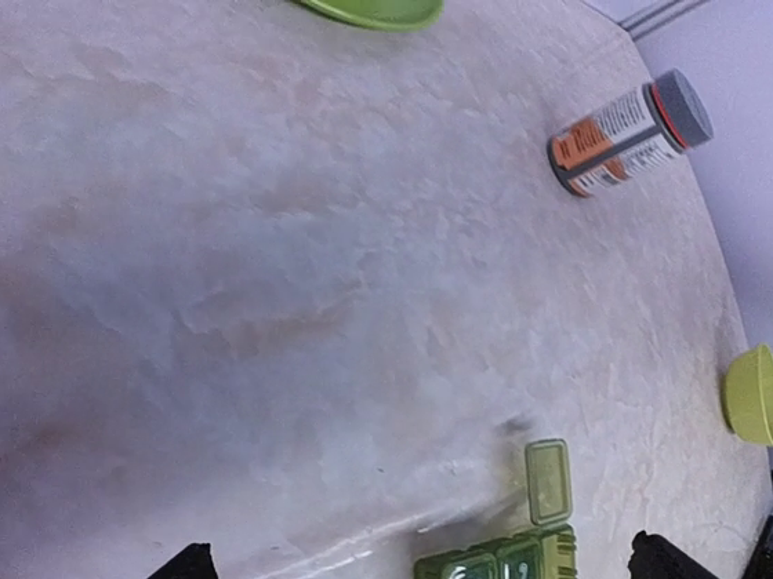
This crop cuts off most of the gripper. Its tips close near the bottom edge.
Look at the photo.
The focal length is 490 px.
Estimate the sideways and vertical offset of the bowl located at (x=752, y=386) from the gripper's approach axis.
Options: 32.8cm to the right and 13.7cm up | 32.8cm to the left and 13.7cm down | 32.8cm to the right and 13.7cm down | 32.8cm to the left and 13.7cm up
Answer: 32.8cm to the right and 13.7cm down
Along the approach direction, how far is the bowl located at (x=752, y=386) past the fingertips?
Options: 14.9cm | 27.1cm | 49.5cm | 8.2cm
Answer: 27.1cm
